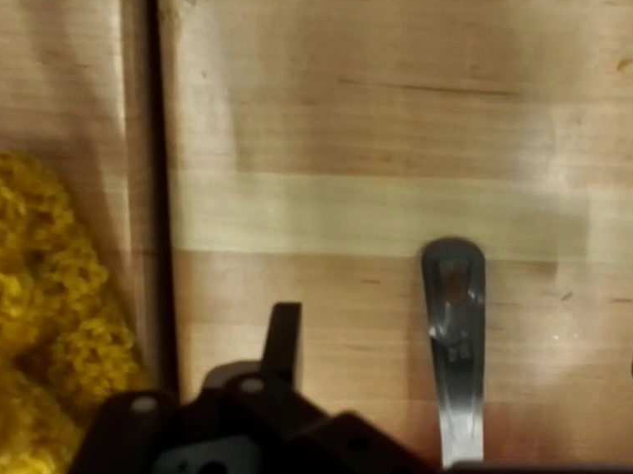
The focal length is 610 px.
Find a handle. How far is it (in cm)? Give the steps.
Location: (456, 342)
Opposite edges: (432, 351), (484, 351)
Apparent size = 484 - 432 = 52 px
Real size ≈ 1.7 cm
Depth = focal length * real size / apparent size = 610 * 1.7 / 52 = 19.9 cm
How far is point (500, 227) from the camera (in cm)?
19.6
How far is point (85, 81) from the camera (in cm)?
18.2
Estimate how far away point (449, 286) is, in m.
0.198
